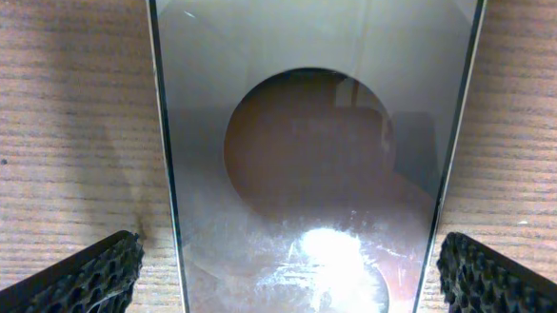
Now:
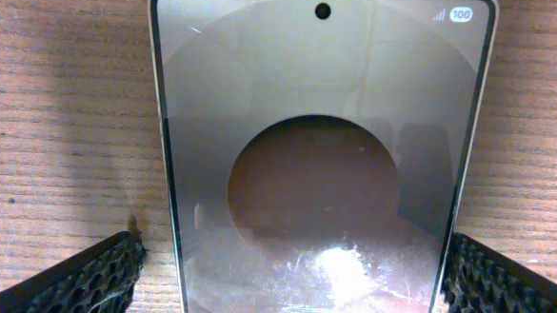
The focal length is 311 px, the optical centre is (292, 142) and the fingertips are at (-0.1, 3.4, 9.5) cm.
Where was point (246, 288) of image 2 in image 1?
[242, 248]
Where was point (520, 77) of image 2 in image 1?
[514, 35]
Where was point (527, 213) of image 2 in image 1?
[519, 174]
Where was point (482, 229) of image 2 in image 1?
[474, 191]
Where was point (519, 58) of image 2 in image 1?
[513, 15]
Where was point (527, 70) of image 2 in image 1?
[520, 28]
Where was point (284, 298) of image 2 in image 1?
[280, 257]
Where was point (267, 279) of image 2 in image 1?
[262, 238]
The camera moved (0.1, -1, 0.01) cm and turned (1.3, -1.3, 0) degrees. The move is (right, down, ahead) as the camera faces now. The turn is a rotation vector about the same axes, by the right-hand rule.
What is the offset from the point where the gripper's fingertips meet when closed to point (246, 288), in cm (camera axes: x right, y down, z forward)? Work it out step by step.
In image 1: (242, 248)
Lens distortion: small
With the camera's turn undone = (242, 248) rotated by (-1.3, 1.3, 0) degrees = (249, 256)
Parallax in y = 256 - 288 = -32 px
Pixels from centre = 256 - 142 = 114 px
Depth = (focal length * move down - pixels from centre * move ahead) / parallax = (311 * (-1) - 114 * 0.01) / (-32) = (-311 - 1.14) / (-32) = -312.14 / (-32) = 9.8 cm
Right of the camera = (x - centre x) * depth / focal length = (246 - 292) * 9.8 / 311 = -1.4 cm
Down from the camera = (y - centre y) * depth / focal length = (288 - 142) * 9.8 / 311 = 4.6 cm
From the fingertips = (right, down, depth) - fingertips = (-1.4, 4.6, 9.8) - (-0.1, 3.4, 9.5) = (-1.3, 1.2, 0.3) cm
Between the fingers? maybe
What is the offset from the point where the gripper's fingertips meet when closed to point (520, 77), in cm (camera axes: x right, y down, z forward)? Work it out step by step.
In image 1: (514, 35)
Lens distortion: small
With the camera's turn undone = (514, 35) rotated by (-1.3, 1.3, 0) degrees = (523, 41)
Parallax in y = 41 - 77 = -36 px
Pixels from centre = 41 - 142 = -101 px
Depth = (focal length * move down - pixels from centre * move ahead) / parallax = (311 * (-1) - (-101) * 0.01) / (-36) = (-311 - (-1.01)) / (-36) = -309.99 / (-36) = 8.6 cm
Right of the camera = (x - centre x) * depth / focal length = (520 - 292) * 8.6 / 311 = 6.3 cm
Down from the camera = (y - centre y) * depth / focal length = (77 - 142) * 8.6 / 311 = -1.8 cm
From the fingertips = (right, down, depth) - fingertips = (6.3, -1.8, 8.6) - (-0.1, 3.4, 9.5) = (6.4, -5.2, -0.9) cm
Between the fingers? no
